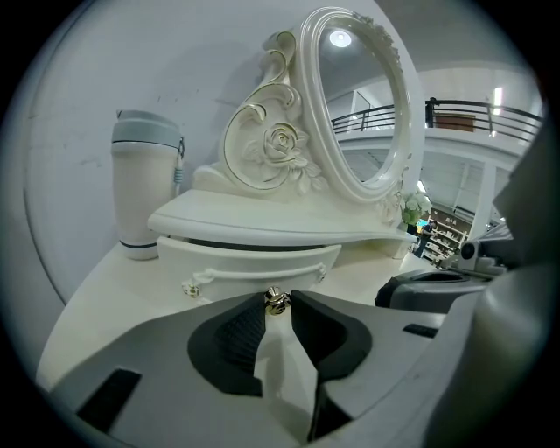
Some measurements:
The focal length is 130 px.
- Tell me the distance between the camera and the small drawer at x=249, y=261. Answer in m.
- 0.099 m
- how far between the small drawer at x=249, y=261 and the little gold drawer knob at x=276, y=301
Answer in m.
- 0.040 m
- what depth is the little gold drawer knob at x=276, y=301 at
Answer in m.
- 0.099 m
